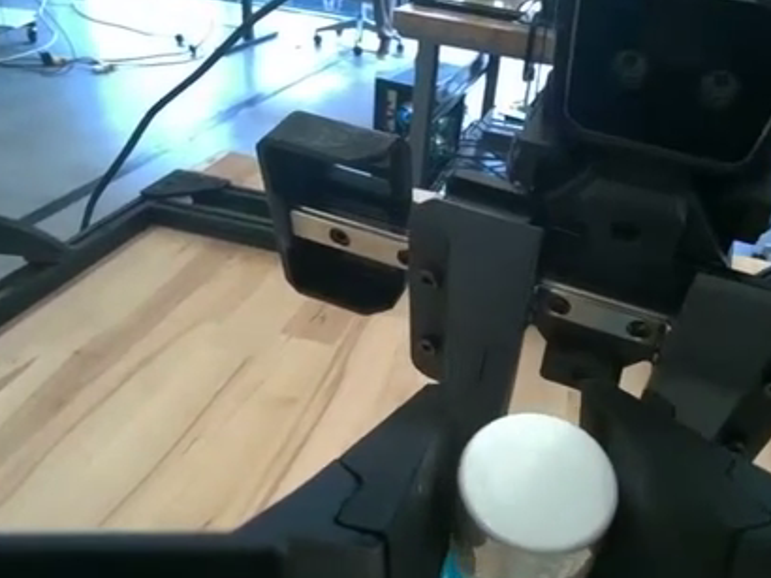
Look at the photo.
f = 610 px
**Question:** The gripper tips — how far from the small teal bottle?
1) 3.9in 2) 1.0in 3) 1.6in 4) 2.5in
**Answer:** 2) 1.0in

